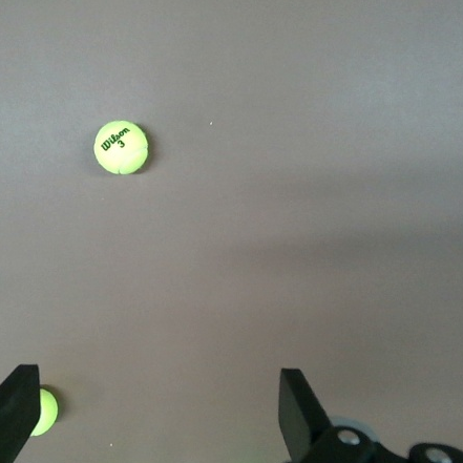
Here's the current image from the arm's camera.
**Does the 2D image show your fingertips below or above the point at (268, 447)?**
The fingertips appear above the point at (268, 447) in the 2D image.

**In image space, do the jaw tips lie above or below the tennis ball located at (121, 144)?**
In the frame, the jaw tips are below the tennis ball located at (121, 144).

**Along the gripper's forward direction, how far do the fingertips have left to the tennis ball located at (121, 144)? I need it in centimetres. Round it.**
35 cm.

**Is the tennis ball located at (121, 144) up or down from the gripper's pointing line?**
Shift up.

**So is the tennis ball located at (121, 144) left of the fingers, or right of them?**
Looks like left.

